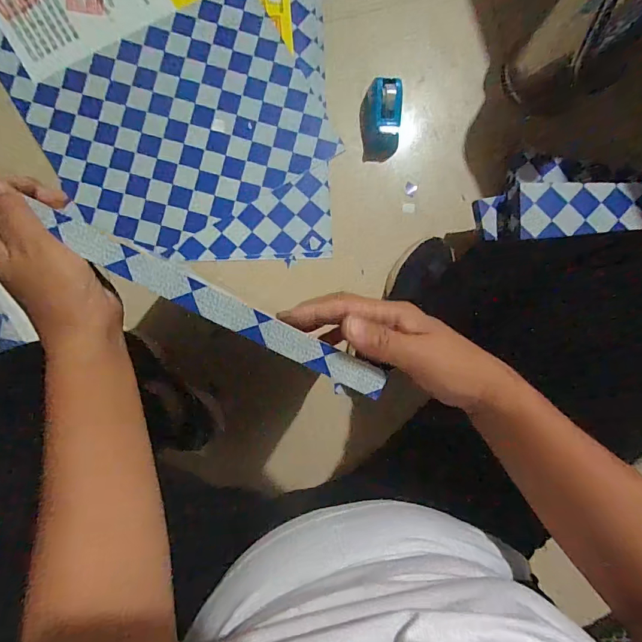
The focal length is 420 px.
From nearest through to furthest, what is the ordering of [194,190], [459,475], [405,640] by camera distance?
[405,640] < [459,475] < [194,190]

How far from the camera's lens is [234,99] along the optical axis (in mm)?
732

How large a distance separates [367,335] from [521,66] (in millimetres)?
700

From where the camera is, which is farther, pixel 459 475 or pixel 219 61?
pixel 219 61

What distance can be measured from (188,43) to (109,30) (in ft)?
0.436

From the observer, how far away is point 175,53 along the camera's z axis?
2.387 feet

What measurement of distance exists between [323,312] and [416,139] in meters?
0.579

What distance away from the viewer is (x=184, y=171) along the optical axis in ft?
2.371

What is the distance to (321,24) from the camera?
753 mm

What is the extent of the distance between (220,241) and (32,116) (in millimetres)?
374

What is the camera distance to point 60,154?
0.704 meters

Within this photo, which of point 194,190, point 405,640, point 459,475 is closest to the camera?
point 405,640

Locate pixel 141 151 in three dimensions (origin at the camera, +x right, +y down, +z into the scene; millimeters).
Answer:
(-309, -291, 717)

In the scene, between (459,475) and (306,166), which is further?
(306,166)

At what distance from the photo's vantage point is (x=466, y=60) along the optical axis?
2.511 feet

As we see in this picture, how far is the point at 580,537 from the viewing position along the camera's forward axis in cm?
30.6

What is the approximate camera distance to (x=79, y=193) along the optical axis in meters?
0.707

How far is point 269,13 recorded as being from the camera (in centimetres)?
74.5

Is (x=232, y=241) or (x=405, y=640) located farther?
(x=232, y=241)

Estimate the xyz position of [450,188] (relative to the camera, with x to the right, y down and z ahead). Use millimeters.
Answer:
(235, -241, 761)

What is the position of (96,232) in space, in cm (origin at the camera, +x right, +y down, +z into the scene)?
(-38.0, -15.0, 70.8)

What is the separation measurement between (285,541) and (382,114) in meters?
0.659

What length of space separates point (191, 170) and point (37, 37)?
13.15 inches
